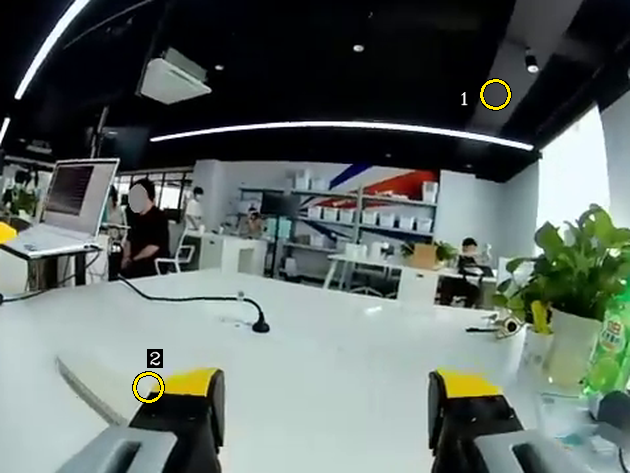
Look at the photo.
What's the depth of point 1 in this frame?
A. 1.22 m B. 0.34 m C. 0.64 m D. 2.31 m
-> D.
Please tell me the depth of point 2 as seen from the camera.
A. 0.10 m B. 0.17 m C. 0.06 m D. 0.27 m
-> D.
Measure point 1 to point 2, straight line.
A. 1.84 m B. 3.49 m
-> B.
